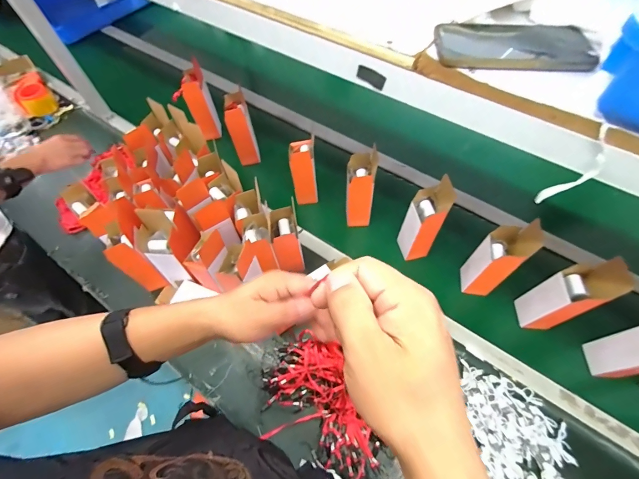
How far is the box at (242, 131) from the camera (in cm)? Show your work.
Edges: (230, 92), (251, 165)
True size: about 22.1 cm
Size in the image = sqrt((251 - 230)^2 + (165 - 92)^2) = 76 px
Focal length: about 340 px
Depth = focal length * true size / size in the image = 340 * 22.1 / 76 = 98.9 cm
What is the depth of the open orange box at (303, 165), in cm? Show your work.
Edges: (300, 140), (305, 204)
True size: about 17.1 cm
Size in the image = sqrt((305 - 300)^2 + (204 - 140)^2) = 64 px
Depth = focal length * true size / size in the image = 340 * 17.1 / 64 = 90.8 cm
